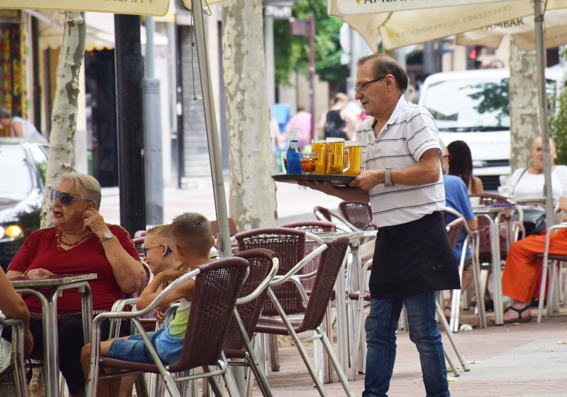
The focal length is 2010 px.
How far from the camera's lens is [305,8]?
62.3 metres

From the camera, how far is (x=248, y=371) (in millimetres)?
11000

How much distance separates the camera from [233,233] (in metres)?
13.2

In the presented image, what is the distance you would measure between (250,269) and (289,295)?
2340 mm

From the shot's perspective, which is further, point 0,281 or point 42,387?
point 42,387

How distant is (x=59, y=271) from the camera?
1012cm

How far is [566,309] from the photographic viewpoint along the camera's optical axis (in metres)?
18.0

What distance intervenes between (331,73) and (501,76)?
1772 inches

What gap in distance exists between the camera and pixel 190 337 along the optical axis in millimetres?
8227

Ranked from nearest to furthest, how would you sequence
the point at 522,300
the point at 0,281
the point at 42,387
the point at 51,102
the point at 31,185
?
1. the point at 0,281
2. the point at 42,387
3. the point at 522,300
4. the point at 31,185
5. the point at 51,102

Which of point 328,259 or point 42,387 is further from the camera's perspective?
point 42,387

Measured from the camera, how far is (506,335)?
15484 millimetres

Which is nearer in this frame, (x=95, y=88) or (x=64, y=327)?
(x=64, y=327)

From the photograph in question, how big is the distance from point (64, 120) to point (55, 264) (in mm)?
3389

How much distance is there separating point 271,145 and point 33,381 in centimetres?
503

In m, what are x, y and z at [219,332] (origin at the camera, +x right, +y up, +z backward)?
(-0.27, -0.56, -8.41)

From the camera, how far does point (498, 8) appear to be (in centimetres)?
1762

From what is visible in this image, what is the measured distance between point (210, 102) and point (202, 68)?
18 centimetres

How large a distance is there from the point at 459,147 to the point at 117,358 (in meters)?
8.63

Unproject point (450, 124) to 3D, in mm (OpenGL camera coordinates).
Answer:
(2788, 1242, -33469)

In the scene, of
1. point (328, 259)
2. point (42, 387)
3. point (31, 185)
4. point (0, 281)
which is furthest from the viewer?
point (31, 185)

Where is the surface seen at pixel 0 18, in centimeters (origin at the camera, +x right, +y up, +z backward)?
(-537, 342, -3809)

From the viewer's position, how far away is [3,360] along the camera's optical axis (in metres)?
8.96
